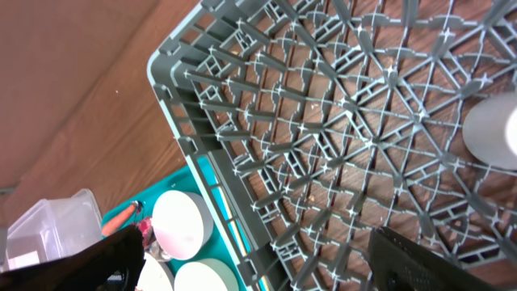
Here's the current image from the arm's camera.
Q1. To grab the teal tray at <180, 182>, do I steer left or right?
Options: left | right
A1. left

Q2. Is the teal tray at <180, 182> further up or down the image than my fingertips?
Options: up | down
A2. up

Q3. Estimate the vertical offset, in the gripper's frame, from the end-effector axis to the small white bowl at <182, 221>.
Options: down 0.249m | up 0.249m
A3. down 0.249m

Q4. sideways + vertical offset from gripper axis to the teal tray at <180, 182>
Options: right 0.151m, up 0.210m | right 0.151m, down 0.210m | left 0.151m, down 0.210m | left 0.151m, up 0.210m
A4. left 0.151m, down 0.210m

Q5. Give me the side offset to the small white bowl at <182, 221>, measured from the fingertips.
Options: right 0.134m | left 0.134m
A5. left 0.134m

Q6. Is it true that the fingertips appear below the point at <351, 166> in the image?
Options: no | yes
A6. yes

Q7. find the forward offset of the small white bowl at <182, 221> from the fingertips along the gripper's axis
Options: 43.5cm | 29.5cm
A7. 29.5cm

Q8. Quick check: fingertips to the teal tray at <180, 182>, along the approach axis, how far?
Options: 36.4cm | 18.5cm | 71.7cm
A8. 36.4cm

